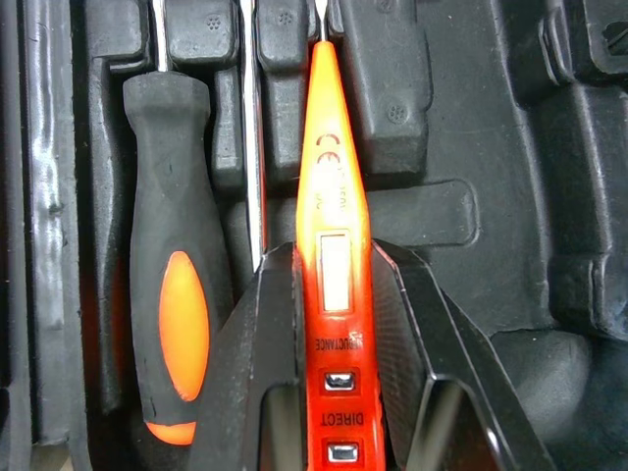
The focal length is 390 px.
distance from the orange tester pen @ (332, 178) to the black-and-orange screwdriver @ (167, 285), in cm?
4.6
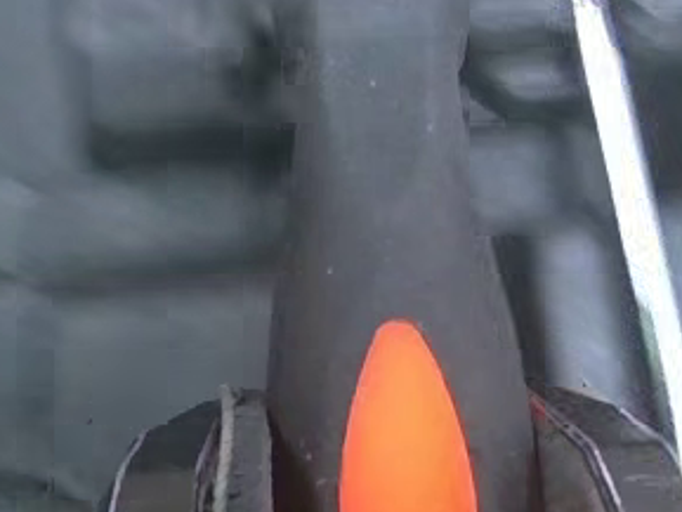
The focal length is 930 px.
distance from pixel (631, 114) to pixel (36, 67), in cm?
8.2
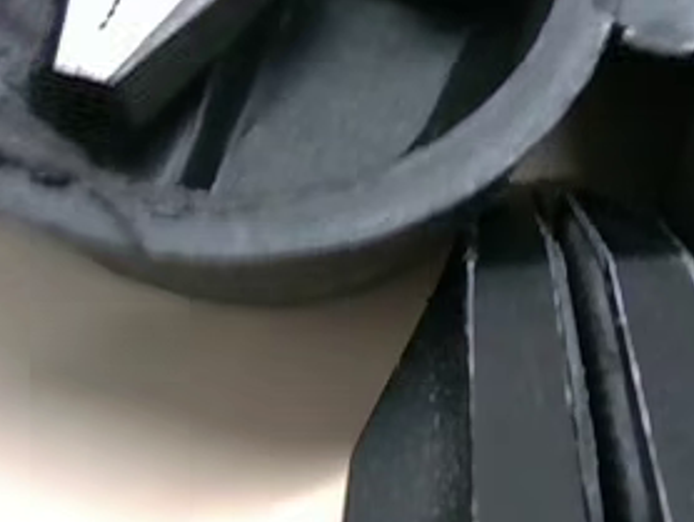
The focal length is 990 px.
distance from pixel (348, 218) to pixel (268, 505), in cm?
3.6
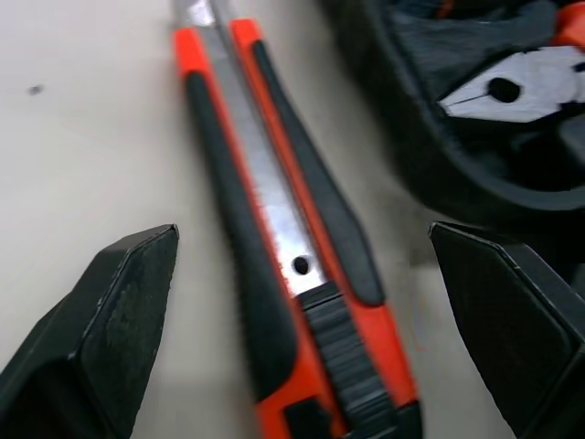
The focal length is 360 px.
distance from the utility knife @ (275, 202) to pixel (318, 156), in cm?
1.9
